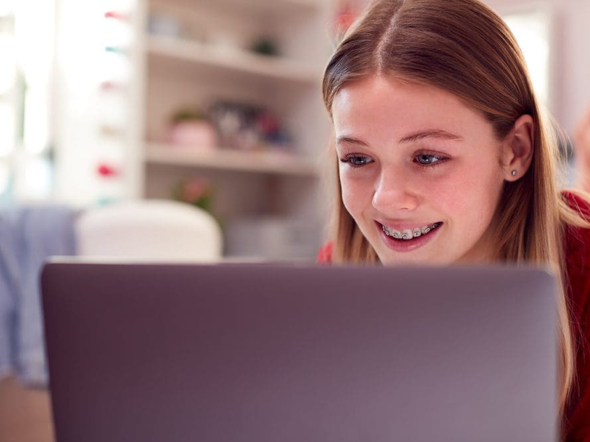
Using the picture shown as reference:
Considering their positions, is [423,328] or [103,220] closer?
[423,328]

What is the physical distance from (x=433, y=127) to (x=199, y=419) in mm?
464

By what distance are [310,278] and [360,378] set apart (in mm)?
77

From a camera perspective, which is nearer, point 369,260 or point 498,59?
point 498,59

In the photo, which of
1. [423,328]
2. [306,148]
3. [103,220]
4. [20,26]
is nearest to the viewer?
[423,328]

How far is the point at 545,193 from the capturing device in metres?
0.92

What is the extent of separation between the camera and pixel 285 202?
149 inches

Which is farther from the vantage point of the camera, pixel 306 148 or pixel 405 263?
pixel 306 148

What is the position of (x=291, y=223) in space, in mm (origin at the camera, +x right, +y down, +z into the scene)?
(-15, 12, 3299)

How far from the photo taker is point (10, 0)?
279 cm

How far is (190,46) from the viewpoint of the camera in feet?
10.5

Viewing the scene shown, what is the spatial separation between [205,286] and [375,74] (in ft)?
1.50

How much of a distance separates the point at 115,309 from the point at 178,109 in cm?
294

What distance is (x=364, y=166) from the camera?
913 mm

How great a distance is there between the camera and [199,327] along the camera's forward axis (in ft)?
1.73

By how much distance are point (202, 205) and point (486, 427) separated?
2.72 m

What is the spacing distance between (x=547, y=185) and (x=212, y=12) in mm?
2847

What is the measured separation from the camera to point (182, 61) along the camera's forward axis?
3.25 meters

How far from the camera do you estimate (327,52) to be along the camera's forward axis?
11.5 feet

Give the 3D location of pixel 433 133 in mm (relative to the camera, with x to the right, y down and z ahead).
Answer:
(163, -103, 835)

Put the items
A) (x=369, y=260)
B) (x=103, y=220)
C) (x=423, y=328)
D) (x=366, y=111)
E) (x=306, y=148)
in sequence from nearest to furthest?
(x=423, y=328) < (x=366, y=111) < (x=369, y=260) < (x=103, y=220) < (x=306, y=148)

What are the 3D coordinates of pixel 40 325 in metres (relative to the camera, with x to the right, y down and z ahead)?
(-0.61, 0.25, 1.70)

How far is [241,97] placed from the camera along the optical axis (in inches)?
143
